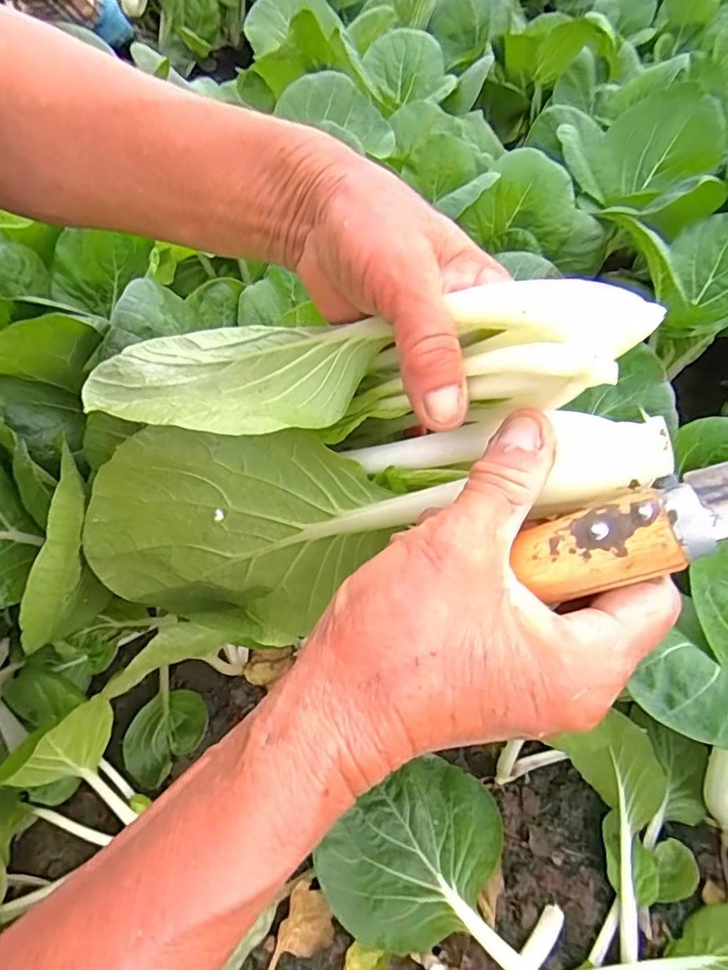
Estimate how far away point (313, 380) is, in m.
0.199
